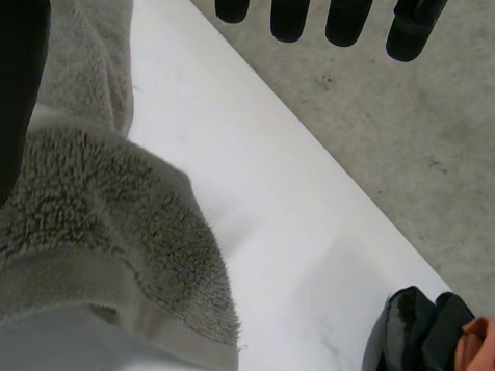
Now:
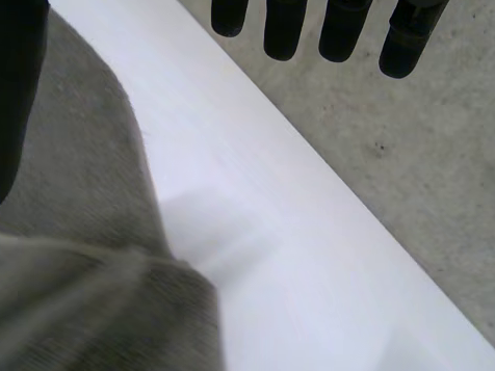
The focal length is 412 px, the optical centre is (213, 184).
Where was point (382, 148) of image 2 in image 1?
[329, 80]
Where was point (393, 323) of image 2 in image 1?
[340, 226]
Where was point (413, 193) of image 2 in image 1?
[356, 122]
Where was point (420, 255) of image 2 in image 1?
[362, 179]
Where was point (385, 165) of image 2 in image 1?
[332, 97]
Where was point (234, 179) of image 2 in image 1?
[195, 93]
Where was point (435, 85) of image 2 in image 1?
[377, 18]
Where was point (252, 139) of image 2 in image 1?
[209, 65]
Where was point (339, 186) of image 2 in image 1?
[290, 117]
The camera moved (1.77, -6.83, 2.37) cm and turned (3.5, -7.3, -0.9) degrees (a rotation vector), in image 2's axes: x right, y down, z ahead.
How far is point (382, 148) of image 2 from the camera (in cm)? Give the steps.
Match in image 1: (329, 80)
Lens distortion: small
Without the rotation = (329, 80) rotated by (-3.5, 7.3, 0.9) degrees = (388, 105)
Disparity in y = 105 − 148 = -43 px
Pixels from centre = 105 − 184 = -79 px
Depth = (focal length × move down − pixels from centre × move ahead) ÷ disparity = (412 × (-6.83) − (-79) × 2.37) ÷ (-43) = (-2813.96 − (-187.23)) ÷ (-43) = -2626.73 ÷ (-43) = 61.1 cm
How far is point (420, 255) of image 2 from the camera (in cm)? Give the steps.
Match in image 1: (362, 179)
Lens distortion: small
Without the rotation = (362, 179) rotated by (-3.5, 7.3, 0.9) degrees = (425, 208)
Disparity in y = 208 − 255 = -47 px
Pixels from centre = 208 − 184 = 24 px
Depth = (focal length × move down − pixels from centre × move ahead) ÷ disparity = (412 × (-6.83) − 24 × 2.37) ÷ (-47) = (-2813.96 − 56.88) ÷ (-47) = -2870.84 ÷ (-47) = 61.1 cm
